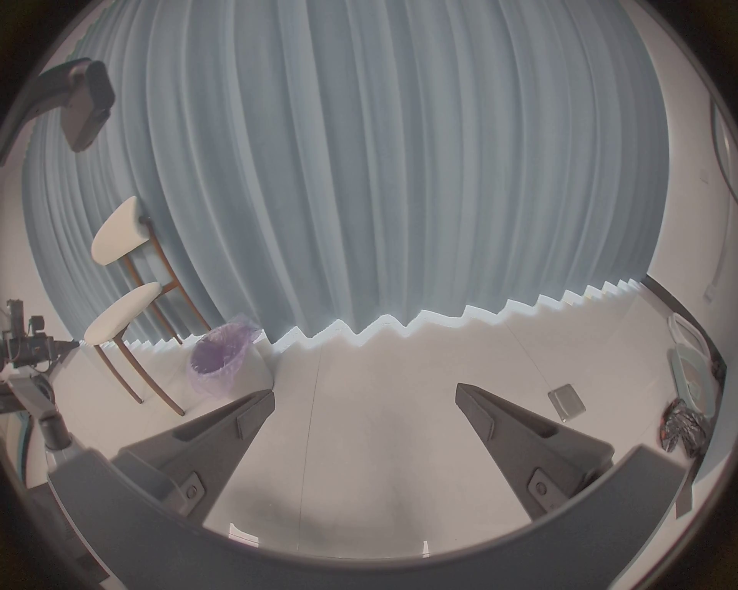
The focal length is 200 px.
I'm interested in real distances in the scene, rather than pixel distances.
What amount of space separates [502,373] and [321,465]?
62.3 centimetres

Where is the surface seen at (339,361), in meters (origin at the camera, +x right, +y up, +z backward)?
(-0.106, -0.243, -0.724)

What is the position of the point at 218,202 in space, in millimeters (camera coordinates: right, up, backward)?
(-464, 290, -492)

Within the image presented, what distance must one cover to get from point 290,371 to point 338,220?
571 mm

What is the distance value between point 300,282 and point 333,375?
35.0 centimetres

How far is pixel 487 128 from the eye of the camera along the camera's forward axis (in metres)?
0.39

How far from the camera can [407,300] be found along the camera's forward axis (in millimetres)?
711

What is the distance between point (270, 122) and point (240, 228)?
0.34 meters

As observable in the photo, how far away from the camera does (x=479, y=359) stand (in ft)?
2.06

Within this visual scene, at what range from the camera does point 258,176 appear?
0.46 meters

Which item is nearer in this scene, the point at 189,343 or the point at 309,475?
the point at 309,475

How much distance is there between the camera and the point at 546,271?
2.128 feet

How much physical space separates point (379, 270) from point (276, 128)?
576 mm

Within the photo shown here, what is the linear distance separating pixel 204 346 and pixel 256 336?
0.21m

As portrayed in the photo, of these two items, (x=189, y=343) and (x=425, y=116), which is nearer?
(x=425, y=116)

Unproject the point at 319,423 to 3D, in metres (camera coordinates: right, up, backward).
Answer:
(-0.147, -0.384, -0.533)

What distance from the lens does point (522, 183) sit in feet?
1.54

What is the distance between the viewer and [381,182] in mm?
544

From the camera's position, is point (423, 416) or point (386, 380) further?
point (386, 380)

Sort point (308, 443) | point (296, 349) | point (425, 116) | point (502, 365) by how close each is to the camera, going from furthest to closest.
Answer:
point (296, 349) → point (502, 365) → point (308, 443) → point (425, 116)

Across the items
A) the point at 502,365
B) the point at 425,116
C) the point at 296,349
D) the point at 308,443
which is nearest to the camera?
the point at 425,116

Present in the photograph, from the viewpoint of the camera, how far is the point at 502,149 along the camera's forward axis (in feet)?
1.39

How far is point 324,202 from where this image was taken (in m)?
0.52
